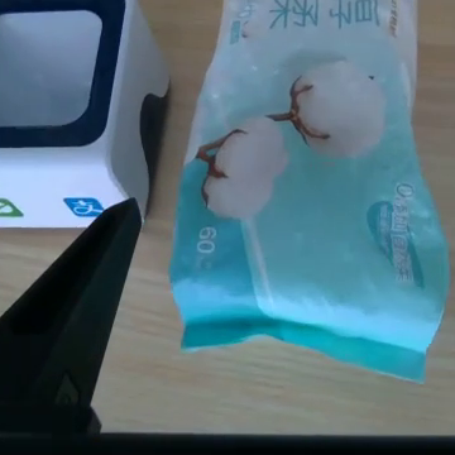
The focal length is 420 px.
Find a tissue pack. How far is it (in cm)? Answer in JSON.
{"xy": [311, 285], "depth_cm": 15.4}
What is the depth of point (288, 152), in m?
0.170
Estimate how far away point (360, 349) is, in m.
0.164
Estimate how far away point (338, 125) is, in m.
0.173
